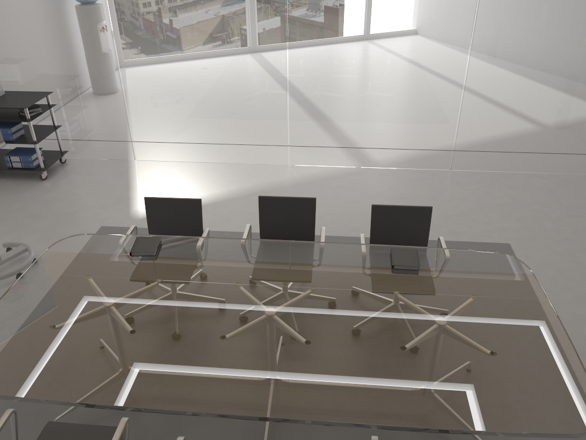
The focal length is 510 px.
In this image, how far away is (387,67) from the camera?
535 cm

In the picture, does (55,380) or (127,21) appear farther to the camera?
(127,21)

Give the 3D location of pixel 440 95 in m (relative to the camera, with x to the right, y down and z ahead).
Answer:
(1.59, -1.33, 5.44)

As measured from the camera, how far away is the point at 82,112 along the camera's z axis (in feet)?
19.4

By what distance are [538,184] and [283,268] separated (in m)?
3.77

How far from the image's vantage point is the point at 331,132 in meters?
5.77

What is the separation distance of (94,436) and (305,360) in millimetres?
1066

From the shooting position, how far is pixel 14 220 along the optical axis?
499 centimetres

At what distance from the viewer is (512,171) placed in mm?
5814

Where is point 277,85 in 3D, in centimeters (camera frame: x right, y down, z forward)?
(-17, -147, 555)

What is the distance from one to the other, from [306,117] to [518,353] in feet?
12.6

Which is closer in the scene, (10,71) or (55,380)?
(55,380)

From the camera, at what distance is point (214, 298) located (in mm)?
2829

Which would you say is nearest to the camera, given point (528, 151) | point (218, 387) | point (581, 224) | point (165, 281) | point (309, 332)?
point (218, 387)

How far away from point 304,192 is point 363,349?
10.2 feet

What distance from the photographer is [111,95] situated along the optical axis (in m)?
5.78

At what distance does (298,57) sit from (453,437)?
3.96 metres

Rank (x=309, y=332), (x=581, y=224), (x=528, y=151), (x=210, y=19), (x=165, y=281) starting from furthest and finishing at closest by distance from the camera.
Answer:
(x=528, y=151)
(x=210, y=19)
(x=581, y=224)
(x=165, y=281)
(x=309, y=332)

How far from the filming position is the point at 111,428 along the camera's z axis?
2465mm

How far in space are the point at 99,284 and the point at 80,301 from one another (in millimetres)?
160

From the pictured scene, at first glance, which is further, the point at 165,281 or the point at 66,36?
the point at 66,36

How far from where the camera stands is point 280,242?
130 inches

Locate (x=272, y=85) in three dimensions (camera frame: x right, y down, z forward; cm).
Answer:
(-22, -147, 555)
